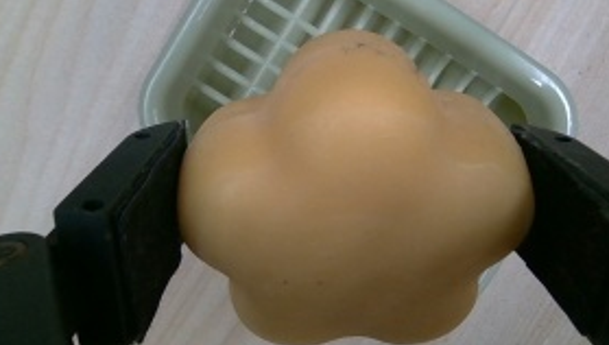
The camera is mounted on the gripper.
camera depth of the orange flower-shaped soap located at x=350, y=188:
0.068 m
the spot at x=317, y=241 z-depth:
0.070 m
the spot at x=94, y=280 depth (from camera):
0.069 m
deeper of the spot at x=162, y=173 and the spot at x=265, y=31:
The spot at x=265, y=31
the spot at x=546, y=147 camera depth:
0.085 m
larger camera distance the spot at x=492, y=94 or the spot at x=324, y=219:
The spot at x=492, y=94
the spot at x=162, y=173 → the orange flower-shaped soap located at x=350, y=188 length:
0.034 m
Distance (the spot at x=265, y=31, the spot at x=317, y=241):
0.104 m
